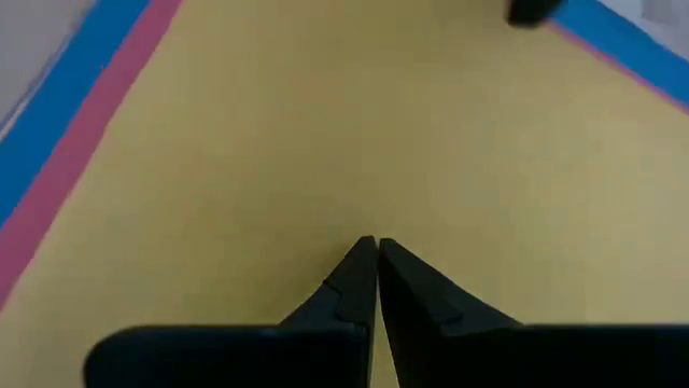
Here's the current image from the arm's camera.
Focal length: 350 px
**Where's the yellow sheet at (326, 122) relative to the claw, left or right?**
Left.

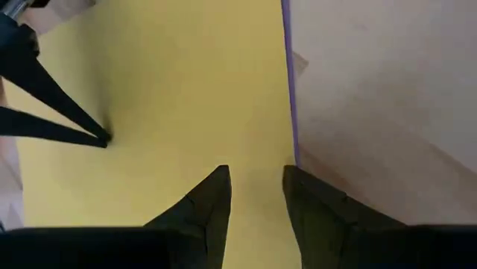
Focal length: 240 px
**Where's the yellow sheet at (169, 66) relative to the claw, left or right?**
Left.

